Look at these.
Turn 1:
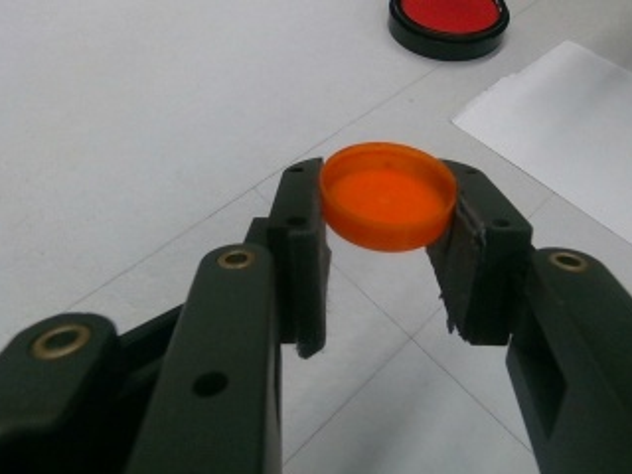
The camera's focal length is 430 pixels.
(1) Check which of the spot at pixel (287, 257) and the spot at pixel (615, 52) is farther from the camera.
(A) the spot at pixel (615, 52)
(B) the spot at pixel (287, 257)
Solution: (A)
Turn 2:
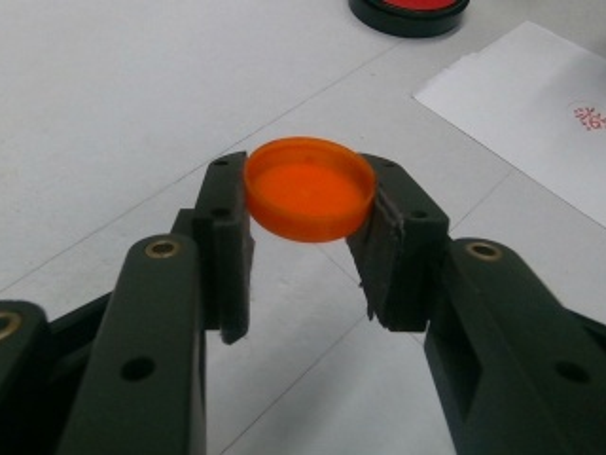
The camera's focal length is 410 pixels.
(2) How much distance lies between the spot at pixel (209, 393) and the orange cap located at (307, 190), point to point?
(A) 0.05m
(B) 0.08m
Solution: (B)
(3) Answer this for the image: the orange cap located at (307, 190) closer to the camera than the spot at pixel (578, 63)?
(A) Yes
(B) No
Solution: (A)
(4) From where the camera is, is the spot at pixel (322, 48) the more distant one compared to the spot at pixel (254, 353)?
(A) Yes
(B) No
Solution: (A)
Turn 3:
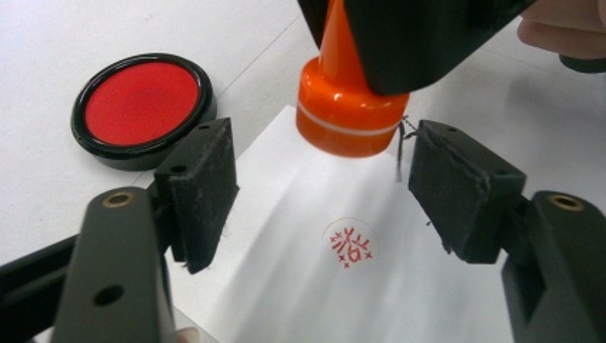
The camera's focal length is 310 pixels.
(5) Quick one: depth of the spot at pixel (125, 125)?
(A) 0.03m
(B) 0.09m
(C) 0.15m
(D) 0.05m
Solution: (C)
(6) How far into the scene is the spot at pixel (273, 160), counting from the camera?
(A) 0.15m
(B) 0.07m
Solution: (A)
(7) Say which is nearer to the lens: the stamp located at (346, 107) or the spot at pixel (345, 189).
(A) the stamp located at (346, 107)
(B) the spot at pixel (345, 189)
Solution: (A)
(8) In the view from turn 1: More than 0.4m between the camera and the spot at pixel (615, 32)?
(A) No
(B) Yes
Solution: (A)
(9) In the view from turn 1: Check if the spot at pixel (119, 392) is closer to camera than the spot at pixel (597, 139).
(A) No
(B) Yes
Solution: (B)
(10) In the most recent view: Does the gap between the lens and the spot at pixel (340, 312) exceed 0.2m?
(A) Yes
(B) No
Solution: (B)
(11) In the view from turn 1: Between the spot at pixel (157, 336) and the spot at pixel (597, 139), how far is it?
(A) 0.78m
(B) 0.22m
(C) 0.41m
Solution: (B)
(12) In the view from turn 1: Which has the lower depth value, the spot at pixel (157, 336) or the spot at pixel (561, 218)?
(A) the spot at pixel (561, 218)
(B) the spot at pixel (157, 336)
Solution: (B)
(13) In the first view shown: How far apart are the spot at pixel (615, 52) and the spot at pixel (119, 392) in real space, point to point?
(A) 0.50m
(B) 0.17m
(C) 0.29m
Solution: (C)
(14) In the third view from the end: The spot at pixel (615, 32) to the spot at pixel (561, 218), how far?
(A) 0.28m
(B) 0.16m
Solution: (B)
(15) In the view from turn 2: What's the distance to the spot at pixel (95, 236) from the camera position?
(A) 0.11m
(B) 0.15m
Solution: (B)
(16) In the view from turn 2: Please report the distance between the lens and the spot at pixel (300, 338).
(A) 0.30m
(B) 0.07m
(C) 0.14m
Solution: (C)
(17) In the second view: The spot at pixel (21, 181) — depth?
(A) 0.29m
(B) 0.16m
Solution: (B)
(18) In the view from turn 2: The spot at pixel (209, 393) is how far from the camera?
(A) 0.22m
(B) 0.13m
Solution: (B)
